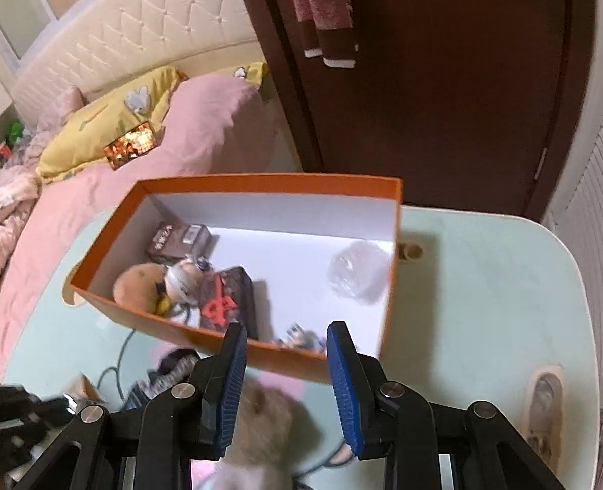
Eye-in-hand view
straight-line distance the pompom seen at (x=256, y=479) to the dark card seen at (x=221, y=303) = 12.2cm
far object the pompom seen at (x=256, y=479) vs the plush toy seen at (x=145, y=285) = The plush toy
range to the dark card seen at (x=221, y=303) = 21.0cm
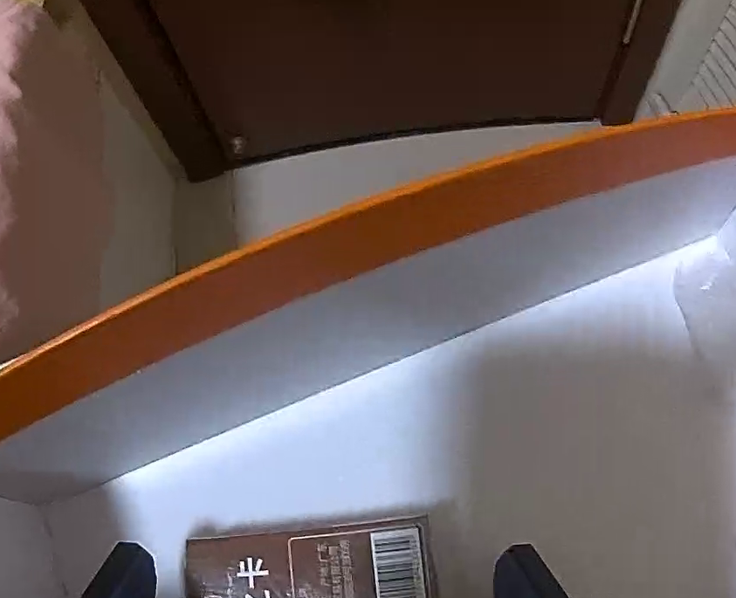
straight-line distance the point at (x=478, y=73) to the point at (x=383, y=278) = 80.5cm
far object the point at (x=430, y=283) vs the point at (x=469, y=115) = The point at (x=469, y=115)
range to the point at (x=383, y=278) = 10.4cm
